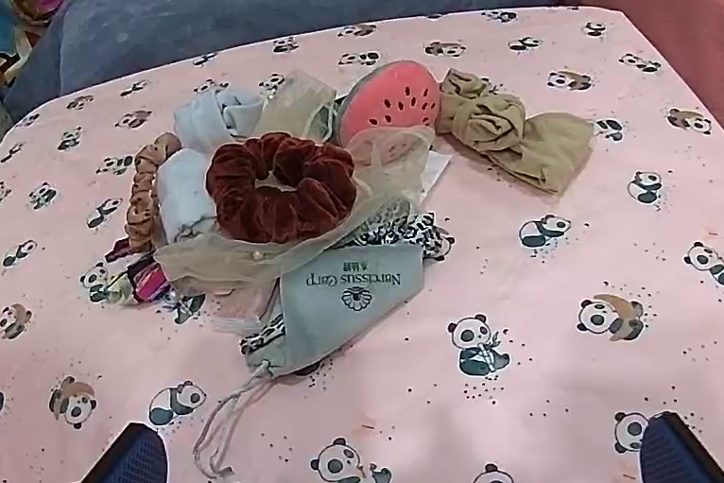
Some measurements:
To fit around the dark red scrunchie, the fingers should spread 8 cm.
